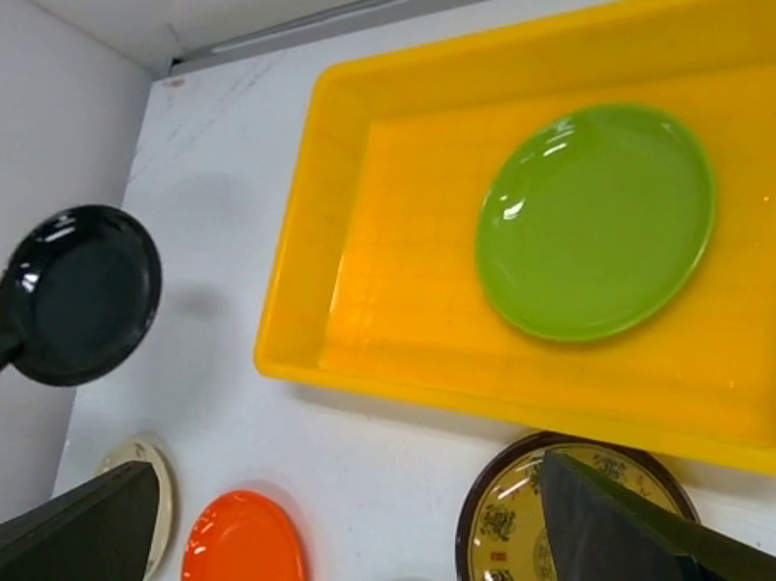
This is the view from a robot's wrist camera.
- tool tip to the brown-gold plate at (x=506, y=571) along axis: 4 in
- range to the yellow plastic bin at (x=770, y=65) from gripper tips: 15 in
- TCP lateral offset to the brown-gold plate at (x=506, y=571): right 4 in
